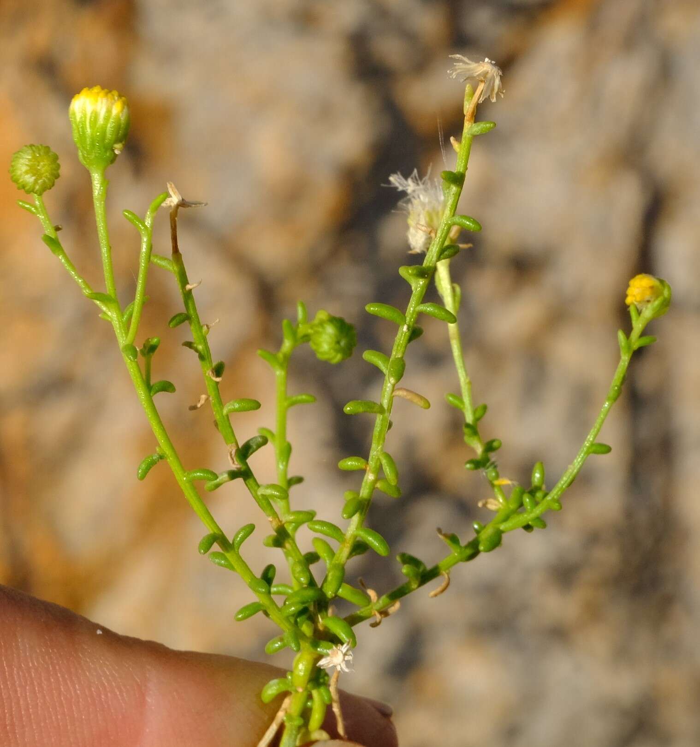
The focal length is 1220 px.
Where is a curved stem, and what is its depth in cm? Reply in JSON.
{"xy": [405, 335], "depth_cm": 11.1}
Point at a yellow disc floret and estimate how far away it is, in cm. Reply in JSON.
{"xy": [98, 125], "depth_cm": 11.1}
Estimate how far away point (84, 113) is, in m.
0.11
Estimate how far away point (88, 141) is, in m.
0.11
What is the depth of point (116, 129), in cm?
11.2
